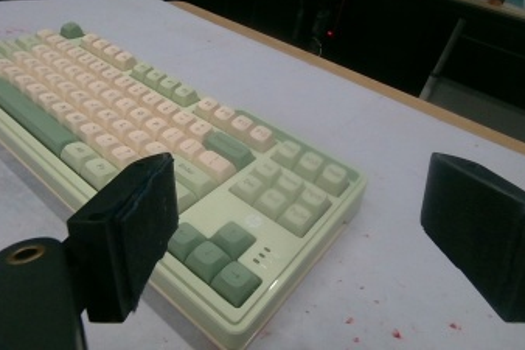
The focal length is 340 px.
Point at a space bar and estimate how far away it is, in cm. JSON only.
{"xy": [31, 117], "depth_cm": 24.1}
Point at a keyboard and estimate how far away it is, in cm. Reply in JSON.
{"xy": [84, 108], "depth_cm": 26.1}
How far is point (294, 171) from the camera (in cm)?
24.4
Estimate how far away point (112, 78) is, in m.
0.296
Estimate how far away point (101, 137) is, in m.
0.233
